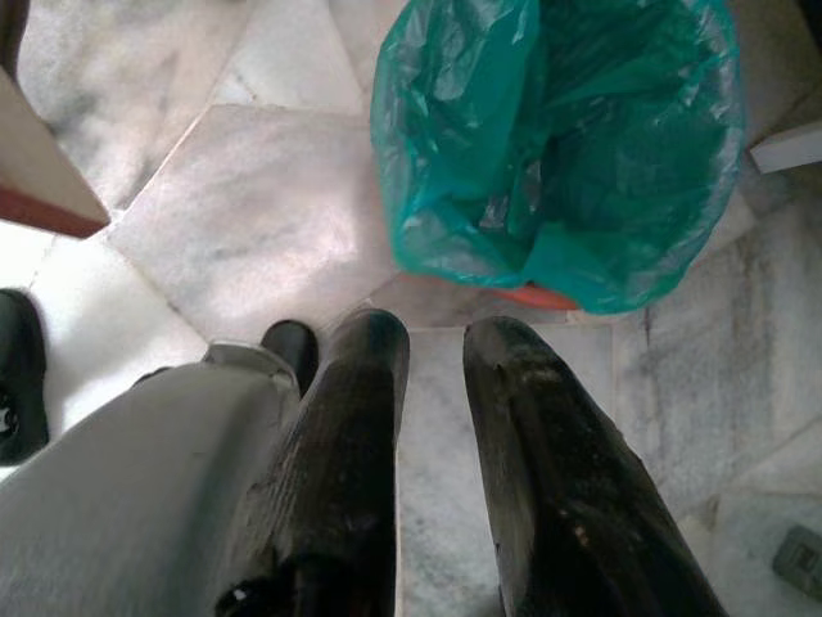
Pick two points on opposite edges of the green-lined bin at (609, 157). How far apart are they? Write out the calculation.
Physical size ≈ 25.5 cm
Edge pixels: (376, 157), (739, 157)
Size in the image = 739 - 376 = 363 px
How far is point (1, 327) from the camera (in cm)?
56.6
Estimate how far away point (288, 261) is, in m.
0.612
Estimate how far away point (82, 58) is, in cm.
57.4
